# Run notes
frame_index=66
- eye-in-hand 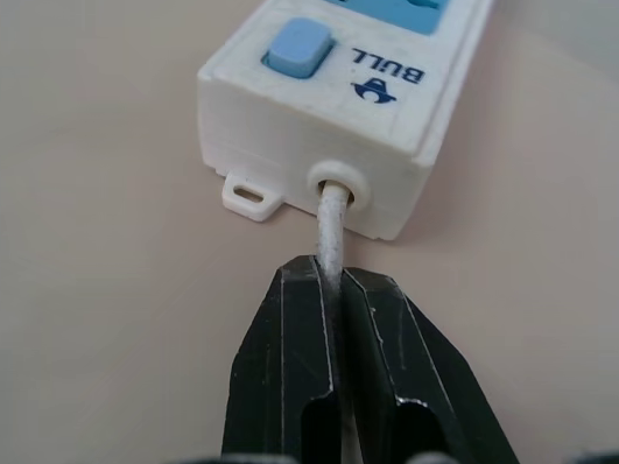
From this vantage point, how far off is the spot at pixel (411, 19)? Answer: 13.2 centimetres
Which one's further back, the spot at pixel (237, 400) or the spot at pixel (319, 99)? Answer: the spot at pixel (319, 99)
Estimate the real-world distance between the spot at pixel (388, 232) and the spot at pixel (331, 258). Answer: 2.3 centimetres
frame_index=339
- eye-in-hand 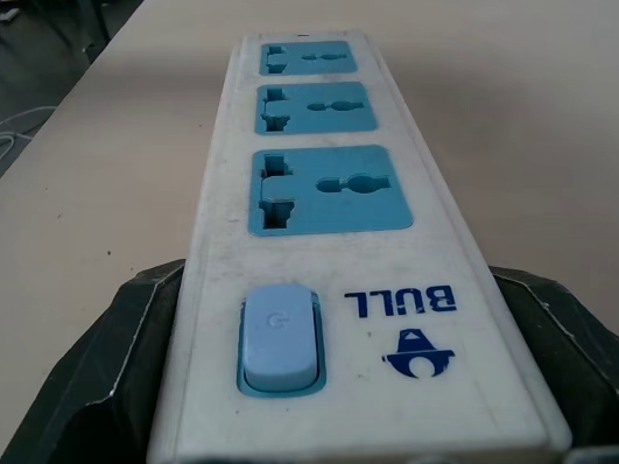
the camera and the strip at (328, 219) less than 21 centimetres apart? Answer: yep
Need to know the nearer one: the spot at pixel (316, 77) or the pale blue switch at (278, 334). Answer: the pale blue switch at (278, 334)
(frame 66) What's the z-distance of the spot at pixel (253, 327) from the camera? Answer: 7.1 centimetres
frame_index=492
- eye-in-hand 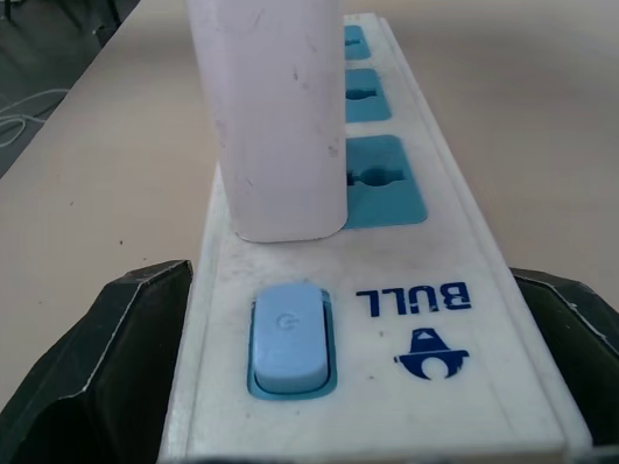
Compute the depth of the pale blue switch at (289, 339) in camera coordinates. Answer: 6.8 centimetres
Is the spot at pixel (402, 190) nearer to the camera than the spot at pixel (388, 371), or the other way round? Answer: the spot at pixel (388, 371)
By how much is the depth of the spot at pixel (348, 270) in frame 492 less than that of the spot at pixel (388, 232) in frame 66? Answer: 3.8 centimetres
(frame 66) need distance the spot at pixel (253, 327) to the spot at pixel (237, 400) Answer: 1.2 centimetres
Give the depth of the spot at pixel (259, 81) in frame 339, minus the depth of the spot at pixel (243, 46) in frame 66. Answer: 2.8 centimetres
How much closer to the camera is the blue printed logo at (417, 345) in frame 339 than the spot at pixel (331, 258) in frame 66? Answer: 3.4 centimetres
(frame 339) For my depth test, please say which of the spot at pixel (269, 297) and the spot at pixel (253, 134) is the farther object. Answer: the spot at pixel (253, 134)
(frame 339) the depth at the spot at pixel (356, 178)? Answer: 9.7 centimetres
